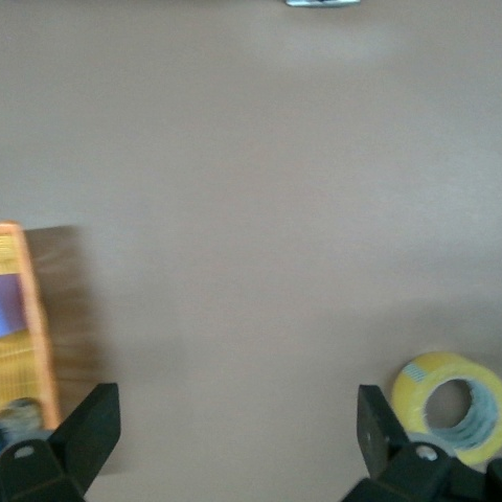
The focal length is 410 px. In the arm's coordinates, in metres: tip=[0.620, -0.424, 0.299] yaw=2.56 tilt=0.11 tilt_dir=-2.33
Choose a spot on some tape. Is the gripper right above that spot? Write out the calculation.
Tape: at (480, 434)
Going straight down, the gripper lands at: (250, 315)
Gap right in the picture ≈ 0.245 m
Gap up in the picture ≈ -0.131 m
Picture right, in the arm's axes = (cos(yaw), sin(yaw)) = (cos(2.56), sin(2.56)) = (-0.836, 0.549)
Picture up, in the arm's axes = (-sin(yaw), cos(yaw)) = (-0.549, -0.836)
Move = gap right * picture right + gap up * picture up = 0.245 * (-0.836, 0.549) + (-0.131) * (-0.549, -0.836) = (-0.133, 0.244) m
Target = tip + move = (0.620, -0.424) + (-0.133, 0.244) = (0.487, -0.180) m
Distance to move = sqrt((-0.133)^2 + 0.244^2) = 0.278 m
Lined up (within 0.02 m)? 0.278 >= 0.02, so no
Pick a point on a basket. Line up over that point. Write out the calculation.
Basket: at (7, 368)
Going straight down, the gripper lands at: (250, 315)
Gap right in the picture ≈ -0.272 m
Gap up in the picture ≈ -0.053 m
Picture right, in the arm's axes = (cos(yaw), sin(yaw)) = (cos(2.56), sin(2.56)) = (-0.836, 0.549)
Picture up, in the arm's axes = (-sin(yaw), cos(yaw)) = (-0.549, -0.836)
Move = gap right * picture right + gap up * picture up = -0.272 * (-0.836, 0.549) + (-0.053) * (-0.549, -0.836) = (0.256, -0.105) m
Target = tip + move = (0.620, -0.424) + (0.256, -0.105) = (0.876, -0.529) m
Distance to move = sqrt(0.256^2 + (-0.105)^2) = 0.277 m
Already lined up (within 0.02 m)? 0.277 >= 0.02, so no
